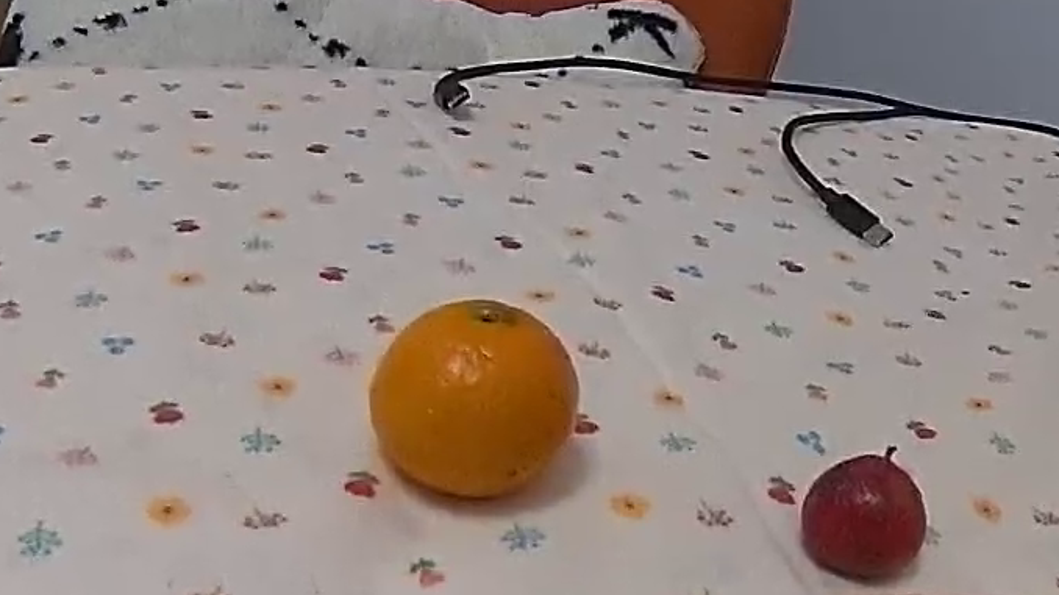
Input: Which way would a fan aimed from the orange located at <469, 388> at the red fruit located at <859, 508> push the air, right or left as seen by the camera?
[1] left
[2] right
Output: 2
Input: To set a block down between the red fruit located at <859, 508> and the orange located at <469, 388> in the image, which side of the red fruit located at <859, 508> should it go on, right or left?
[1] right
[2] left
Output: 2
